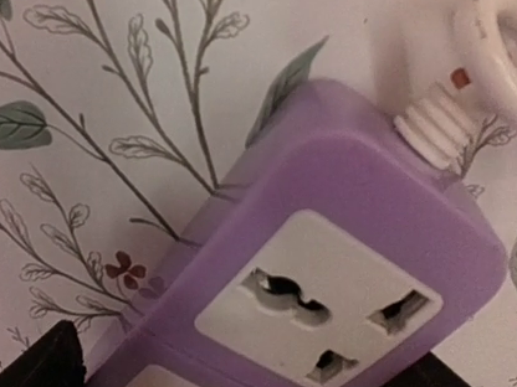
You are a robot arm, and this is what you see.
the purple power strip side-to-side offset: 1.4 cm to the right
